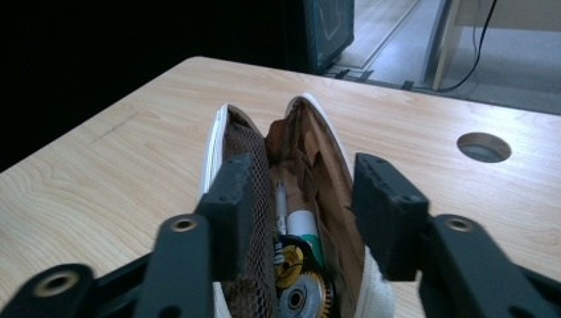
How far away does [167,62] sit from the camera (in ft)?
3.963

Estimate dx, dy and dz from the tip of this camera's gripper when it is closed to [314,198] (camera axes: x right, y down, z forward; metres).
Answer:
(0.019, 0.025, 0.117)

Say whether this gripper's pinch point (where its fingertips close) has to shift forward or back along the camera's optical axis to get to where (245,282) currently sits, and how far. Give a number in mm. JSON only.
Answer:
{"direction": "forward", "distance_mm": 44}

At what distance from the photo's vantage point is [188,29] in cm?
127.2

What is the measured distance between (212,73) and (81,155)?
0.846ft

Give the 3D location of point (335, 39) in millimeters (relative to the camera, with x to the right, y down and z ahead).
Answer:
(335, -720, 1728)

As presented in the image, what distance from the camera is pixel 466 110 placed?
357 millimetres

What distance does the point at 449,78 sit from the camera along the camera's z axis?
1.515m

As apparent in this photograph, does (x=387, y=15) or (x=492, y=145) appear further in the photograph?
(x=387, y=15)

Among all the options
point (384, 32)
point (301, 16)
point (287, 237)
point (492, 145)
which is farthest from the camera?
point (384, 32)

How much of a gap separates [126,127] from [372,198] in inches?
17.85

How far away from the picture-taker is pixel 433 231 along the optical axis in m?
0.068

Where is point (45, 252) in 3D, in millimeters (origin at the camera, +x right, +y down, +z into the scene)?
(-242, 97, 295)

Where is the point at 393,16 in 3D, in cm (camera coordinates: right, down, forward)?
(90.7, -113.2, 227.8)

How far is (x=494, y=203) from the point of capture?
25.8 centimetres

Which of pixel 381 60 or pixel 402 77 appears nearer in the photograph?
pixel 402 77

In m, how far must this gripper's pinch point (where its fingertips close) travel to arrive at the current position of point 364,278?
0.056

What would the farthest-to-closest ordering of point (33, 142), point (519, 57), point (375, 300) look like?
point (519, 57), point (33, 142), point (375, 300)

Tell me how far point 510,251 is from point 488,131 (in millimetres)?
152

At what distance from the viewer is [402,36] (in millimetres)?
2007

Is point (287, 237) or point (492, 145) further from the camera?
point (492, 145)

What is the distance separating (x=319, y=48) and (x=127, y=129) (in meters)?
1.365

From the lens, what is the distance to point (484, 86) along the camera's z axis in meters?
1.433

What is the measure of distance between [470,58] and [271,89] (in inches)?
64.95

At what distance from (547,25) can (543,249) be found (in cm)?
136.1

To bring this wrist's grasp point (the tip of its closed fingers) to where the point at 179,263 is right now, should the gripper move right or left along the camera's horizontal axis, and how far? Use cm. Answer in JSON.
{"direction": "left", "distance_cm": 2.9}

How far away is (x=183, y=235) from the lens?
65 mm
